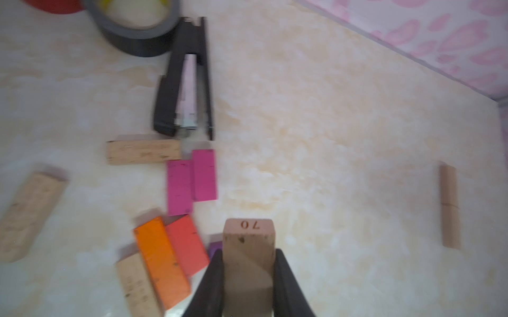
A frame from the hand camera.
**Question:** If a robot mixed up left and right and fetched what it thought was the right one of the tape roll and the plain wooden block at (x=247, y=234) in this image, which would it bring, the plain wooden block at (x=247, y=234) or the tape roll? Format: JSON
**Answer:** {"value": "the tape roll"}

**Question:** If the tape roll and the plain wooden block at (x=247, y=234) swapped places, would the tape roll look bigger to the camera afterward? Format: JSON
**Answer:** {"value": "yes"}

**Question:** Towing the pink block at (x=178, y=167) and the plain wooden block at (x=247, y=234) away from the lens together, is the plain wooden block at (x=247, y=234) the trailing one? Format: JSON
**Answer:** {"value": "yes"}

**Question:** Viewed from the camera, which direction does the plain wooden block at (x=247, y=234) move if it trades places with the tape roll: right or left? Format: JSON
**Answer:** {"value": "left"}

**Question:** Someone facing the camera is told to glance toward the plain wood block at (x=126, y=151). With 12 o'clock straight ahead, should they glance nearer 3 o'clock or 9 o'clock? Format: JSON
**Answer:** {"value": "3 o'clock"}

